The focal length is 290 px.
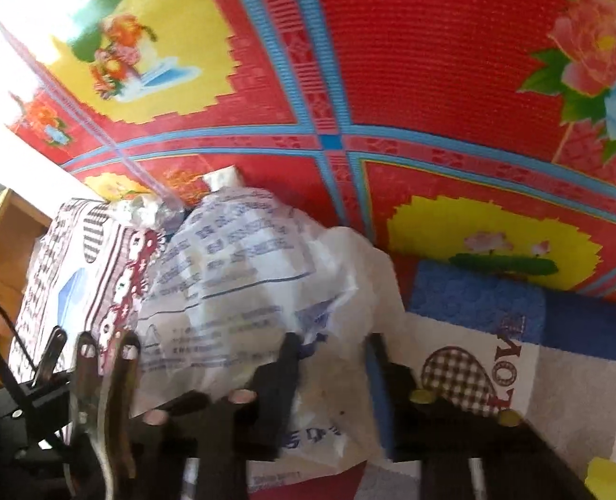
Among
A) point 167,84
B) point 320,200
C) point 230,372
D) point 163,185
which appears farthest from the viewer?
point 163,185

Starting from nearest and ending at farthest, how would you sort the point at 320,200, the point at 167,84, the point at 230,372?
the point at 167,84
the point at 230,372
the point at 320,200

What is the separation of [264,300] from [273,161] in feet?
0.191

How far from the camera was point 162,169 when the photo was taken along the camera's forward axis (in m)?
0.161

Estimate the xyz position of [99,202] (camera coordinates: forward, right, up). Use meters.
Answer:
(0.274, -0.244, 0.059)

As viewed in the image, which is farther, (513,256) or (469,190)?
(513,256)

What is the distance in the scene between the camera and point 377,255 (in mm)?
121

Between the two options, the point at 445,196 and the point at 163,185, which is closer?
the point at 445,196

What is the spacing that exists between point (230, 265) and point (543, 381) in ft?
0.522

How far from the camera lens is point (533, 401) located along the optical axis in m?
0.095

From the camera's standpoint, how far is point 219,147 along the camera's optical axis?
0.122 meters

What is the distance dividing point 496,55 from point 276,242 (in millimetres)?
96

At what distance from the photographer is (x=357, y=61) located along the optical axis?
63mm

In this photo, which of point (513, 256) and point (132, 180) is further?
point (132, 180)

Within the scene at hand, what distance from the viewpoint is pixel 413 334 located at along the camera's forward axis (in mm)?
130

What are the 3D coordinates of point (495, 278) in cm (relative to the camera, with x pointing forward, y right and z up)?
(12.8, 9.7, -1.4)

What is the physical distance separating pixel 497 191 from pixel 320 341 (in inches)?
3.31

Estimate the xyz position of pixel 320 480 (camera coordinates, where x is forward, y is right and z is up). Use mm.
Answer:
(112, 3, -114)

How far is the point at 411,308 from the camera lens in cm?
13.6

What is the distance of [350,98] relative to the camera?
76 millimetres

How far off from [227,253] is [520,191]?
11.5cm

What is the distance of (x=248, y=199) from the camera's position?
12.7cm

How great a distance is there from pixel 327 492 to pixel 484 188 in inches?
6.05
